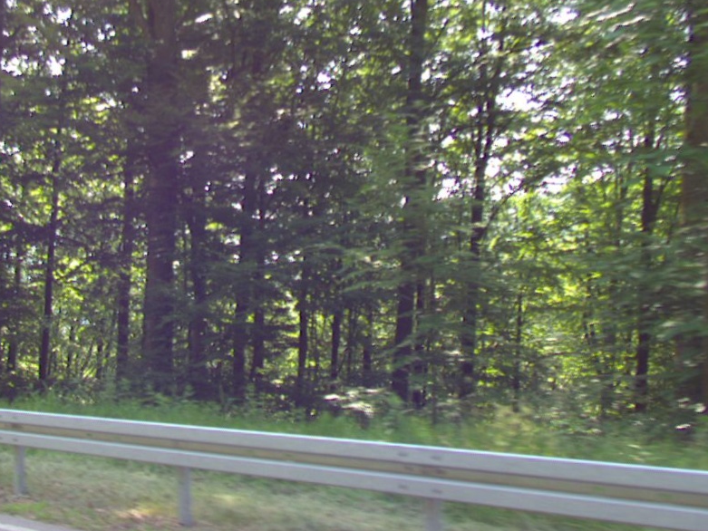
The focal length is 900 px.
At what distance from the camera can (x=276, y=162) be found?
2266cm

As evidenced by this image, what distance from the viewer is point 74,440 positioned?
7.24 metres

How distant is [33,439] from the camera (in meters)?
7.46

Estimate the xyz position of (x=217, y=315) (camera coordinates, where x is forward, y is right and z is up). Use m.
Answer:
(19.08, -2.90, -1.02)

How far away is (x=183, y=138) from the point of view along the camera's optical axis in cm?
1887

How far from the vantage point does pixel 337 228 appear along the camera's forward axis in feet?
67.4

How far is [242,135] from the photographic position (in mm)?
19030

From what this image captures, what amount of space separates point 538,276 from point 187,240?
9.73 meters

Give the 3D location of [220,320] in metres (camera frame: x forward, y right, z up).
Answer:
(18.60, -2.74, -1.10)

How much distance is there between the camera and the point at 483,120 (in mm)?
27675

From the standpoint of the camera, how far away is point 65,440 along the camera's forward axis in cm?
724

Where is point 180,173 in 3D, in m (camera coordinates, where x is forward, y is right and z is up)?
(20.84, -4.00, 2.11)

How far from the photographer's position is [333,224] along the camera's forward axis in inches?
815

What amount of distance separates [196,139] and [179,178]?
156 cm
